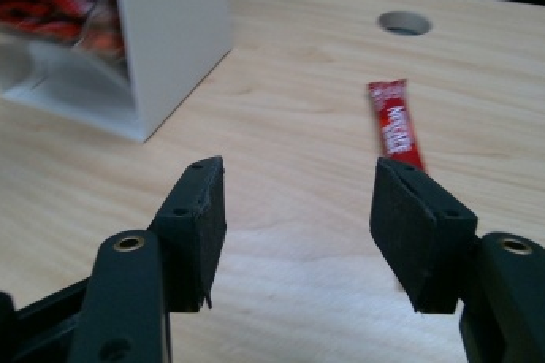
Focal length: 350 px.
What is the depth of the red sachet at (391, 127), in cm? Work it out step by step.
Physical size ~ 2.1 cm
Edges: (379, 130), (413, 123)
Size in pixels = sqrt((413 - 379)**2 + (130 - 123)**2) = 35 px
Distance from the camera = focal length * physical size / size in pixels = 350 * 2.1 / 35 = 21.0 cm
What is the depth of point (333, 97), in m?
0.256
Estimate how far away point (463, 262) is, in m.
0.073
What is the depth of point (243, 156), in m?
0.219
